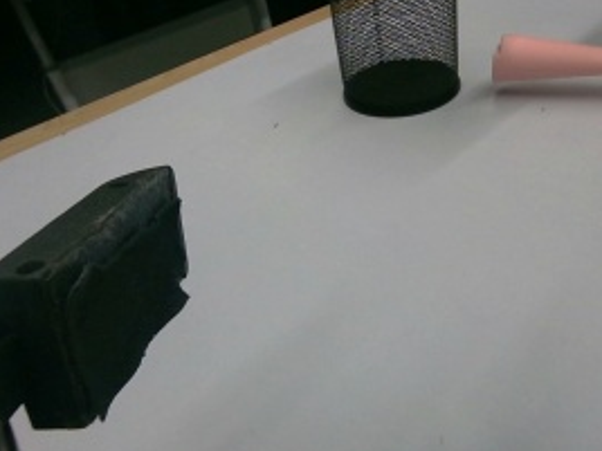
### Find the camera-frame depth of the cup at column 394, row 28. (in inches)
Roughly 11.0 inches

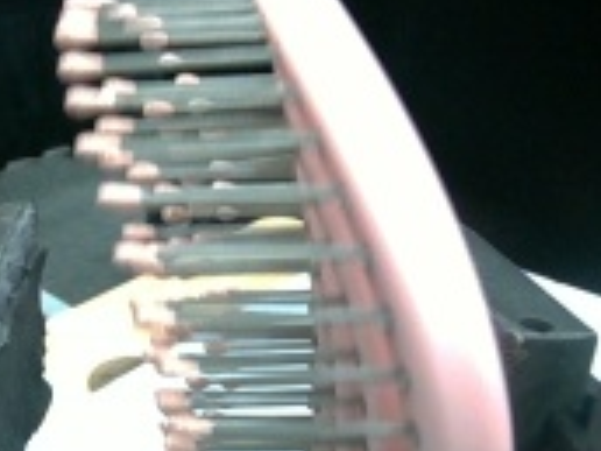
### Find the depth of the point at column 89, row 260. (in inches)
Roughly 72.2 inches

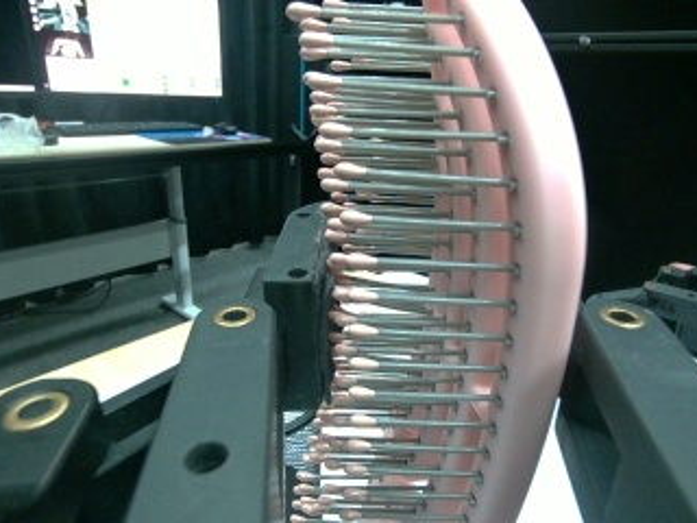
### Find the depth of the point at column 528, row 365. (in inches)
Roughly 2.9 inches

